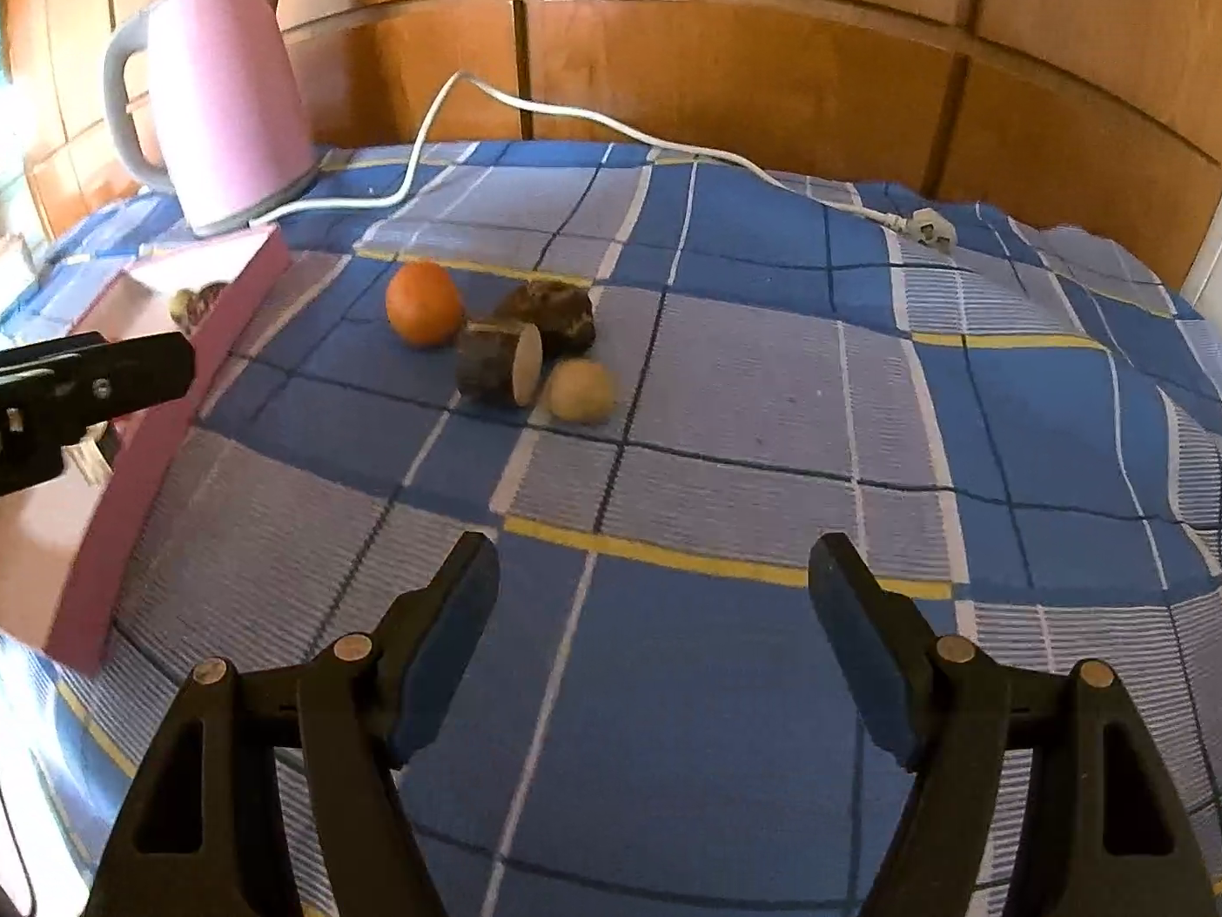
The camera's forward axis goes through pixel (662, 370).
Write the position of the plug relative to the camera as x, y, z, in inches, using the axes x right, y down, z forward. Answer: (7.7, -4.7, 13.1)
